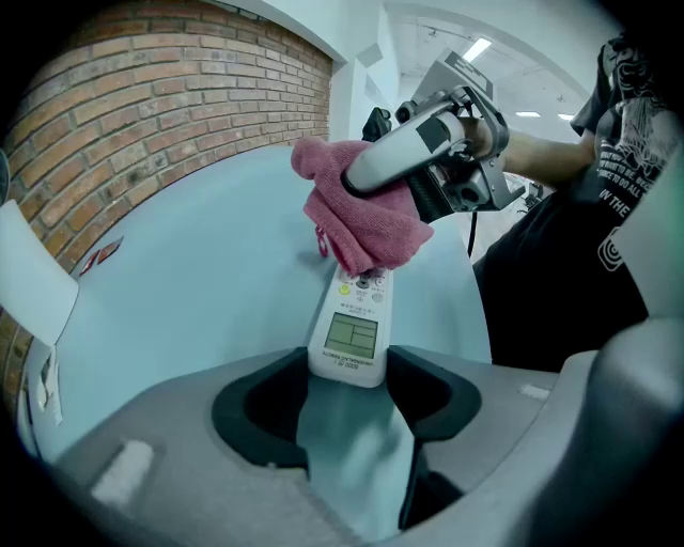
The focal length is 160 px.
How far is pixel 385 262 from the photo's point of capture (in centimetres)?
10.5

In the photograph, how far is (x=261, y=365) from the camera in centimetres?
6.2

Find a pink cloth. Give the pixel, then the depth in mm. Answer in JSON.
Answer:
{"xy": [363, 209], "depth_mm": 97}

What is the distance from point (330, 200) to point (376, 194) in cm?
3.1

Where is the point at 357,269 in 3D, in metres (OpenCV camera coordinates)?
(0.008, 0.001, 0.111)

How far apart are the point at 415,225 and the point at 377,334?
74 mm

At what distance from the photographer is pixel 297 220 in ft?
0.681

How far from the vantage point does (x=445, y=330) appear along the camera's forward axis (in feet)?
0.401

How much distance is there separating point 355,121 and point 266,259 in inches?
68.00

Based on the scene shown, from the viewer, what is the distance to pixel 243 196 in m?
0.254

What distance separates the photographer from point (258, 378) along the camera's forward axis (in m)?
0.051

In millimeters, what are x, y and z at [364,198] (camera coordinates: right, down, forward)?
(13, -46, 101)

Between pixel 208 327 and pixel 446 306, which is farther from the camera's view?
pixel 446 306

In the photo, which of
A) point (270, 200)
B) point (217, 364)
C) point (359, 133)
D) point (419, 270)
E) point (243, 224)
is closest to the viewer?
point (217, 364)

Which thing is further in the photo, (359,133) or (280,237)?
(359,133)

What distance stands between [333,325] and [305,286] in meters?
0.054

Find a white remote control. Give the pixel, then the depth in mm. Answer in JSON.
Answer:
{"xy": [353, 328], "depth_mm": 99}

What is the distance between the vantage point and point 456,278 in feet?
0.540

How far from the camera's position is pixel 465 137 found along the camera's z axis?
0.087m
